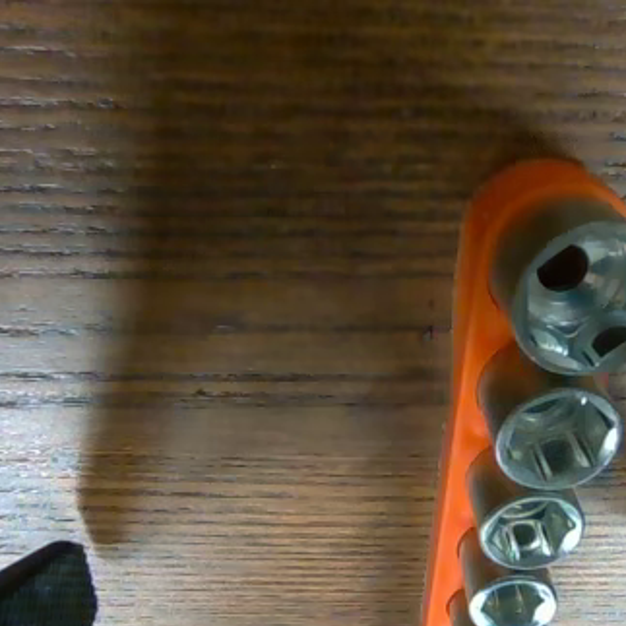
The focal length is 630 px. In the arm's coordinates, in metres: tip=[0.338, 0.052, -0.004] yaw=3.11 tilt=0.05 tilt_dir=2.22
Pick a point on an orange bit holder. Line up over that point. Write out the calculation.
Orange bit holder: at (535, 183)
Where the gripper would land: (386, 534)
Error right in the image ≈ 0.016 m
Error up in the image ≈ 0.059 m
Image right, in the arm's axes = (cos(yaw), sin(yaw)) = (cos(3.11), sin(3.11)) = (-1.000, 0.032)
Image up, in the arm's axes = (-sin(yaw), cos(yaw)) = (-0.032, -1.000)
Move = error right × image right + error up × image up = 0.016 × (-1.000, 0.032) + 0.059 × (-0.032, -1.000) = (-0.018, -0.058) m
Goal = tip + move = (0.338, 0.052) + (-0.018, -0.058) = (0.320, -0.006) m
Length of the move = √((-0.018)² + (-0.058)²) = 0.061 m
Lined up before the move (within 0.02 m)? 0.061 ≥ 0.02, so no
